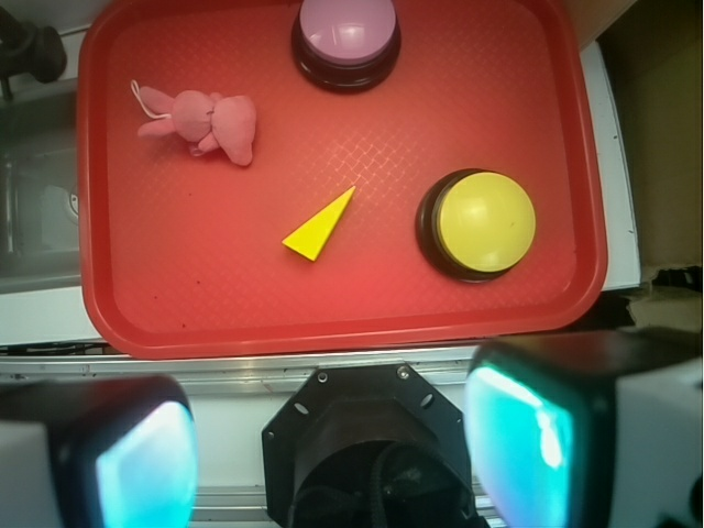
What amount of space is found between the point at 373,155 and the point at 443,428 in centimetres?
21.3

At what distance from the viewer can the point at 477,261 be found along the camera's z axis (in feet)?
0.82

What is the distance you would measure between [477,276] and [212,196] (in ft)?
0.69

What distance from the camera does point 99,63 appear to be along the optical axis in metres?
0.28

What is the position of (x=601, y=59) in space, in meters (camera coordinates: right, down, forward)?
(0.236, -0.185, 0.294)

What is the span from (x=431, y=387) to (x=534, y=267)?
12.6 cm

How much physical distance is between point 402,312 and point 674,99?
270 millimetres

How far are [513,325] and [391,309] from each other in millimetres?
94

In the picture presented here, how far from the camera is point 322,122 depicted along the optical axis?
28.7cm

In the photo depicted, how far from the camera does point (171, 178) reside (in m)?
0.28

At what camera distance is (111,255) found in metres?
0.28

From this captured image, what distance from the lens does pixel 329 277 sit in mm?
283

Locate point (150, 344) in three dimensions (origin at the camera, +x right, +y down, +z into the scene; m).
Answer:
(-0.141, 0.058, 0.273)

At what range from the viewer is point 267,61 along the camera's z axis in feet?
0.94

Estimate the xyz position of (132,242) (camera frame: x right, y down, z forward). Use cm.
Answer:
(-16.0, -2.1, 28.3)

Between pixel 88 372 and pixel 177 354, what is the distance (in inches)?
3.23

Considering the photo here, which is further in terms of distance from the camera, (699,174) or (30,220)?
(30,220)

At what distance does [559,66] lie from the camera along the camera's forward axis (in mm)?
288

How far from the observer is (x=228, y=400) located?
0.28 metres
